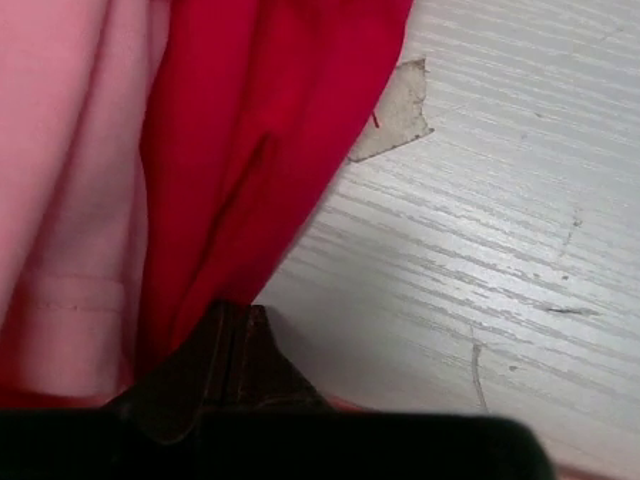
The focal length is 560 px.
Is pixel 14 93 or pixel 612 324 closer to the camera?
pixel 14 93

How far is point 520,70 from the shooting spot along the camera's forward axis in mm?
150

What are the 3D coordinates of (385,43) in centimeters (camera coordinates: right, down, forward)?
(1.5, -4.7, 13.7)

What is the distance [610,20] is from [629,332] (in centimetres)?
7.8

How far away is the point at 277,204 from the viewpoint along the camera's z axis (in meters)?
0.14

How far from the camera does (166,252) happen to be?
129 mm

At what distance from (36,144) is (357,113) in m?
0.08

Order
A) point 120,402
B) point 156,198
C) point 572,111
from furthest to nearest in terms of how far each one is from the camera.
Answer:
point 572,111 → point 156,198 → point 120,402

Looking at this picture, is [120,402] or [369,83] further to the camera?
[369,83]

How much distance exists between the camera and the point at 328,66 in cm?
13.9

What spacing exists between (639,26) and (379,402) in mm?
115

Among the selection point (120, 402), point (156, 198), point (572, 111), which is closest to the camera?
point (120, 402)

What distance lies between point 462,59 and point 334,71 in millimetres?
36

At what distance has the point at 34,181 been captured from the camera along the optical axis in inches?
3.55

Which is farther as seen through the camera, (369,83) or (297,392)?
(369,83)

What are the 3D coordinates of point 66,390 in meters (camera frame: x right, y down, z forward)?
(-0.046, 0.027, 0.096)

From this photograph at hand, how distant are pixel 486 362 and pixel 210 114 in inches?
3.62

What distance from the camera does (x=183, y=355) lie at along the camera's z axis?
0.10 meters

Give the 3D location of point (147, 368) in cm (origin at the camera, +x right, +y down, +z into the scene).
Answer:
(-4.2, 3.1, 13.1)

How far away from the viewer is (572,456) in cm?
14.3

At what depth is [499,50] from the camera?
15.0 centimetres

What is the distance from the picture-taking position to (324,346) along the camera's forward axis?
0.487 ft
